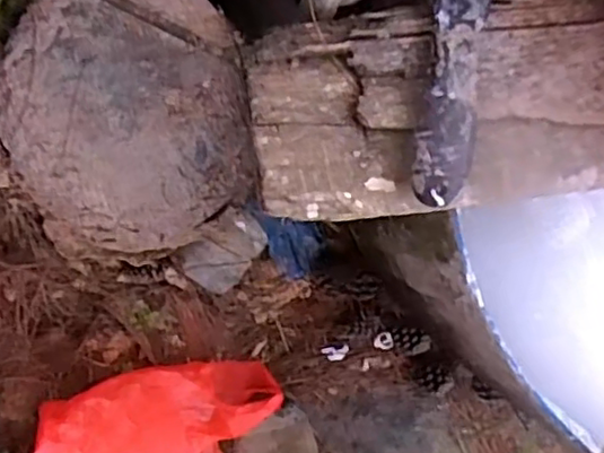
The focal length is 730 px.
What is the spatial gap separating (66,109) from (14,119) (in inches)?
2.18

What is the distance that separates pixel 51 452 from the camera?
2.537 feet

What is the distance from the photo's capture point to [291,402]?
89.6 centimetres

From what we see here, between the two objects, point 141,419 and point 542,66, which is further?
point 141,419

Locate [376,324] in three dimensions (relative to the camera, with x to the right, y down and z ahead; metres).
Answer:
(0.093, 0.124, 0.921)

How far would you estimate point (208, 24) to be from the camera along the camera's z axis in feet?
2.30

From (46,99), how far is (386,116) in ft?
1.32

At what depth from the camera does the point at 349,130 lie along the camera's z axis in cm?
39.4

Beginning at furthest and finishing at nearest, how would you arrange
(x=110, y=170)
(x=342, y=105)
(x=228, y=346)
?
(x=228, y=346), (x=110, y=170), (x=342, y=105)

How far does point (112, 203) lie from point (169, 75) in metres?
0.13

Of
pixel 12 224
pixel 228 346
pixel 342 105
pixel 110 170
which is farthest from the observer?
pixel 228 346

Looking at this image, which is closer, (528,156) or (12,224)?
(528,156)

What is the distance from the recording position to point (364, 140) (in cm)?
39.6

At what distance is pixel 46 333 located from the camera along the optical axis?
842mm

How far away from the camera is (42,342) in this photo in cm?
83.7

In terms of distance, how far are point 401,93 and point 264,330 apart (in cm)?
56.6

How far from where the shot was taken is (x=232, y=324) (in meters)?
0.90

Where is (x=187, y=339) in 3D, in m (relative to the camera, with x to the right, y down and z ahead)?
(-0.141, 0.140, 0.891)

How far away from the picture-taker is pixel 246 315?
0.90 m

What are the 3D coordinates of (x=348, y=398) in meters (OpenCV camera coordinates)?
(0.060, 0.223, 0.945)

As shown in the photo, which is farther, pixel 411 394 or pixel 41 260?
pixel 411 394

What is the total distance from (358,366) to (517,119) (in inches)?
23.27
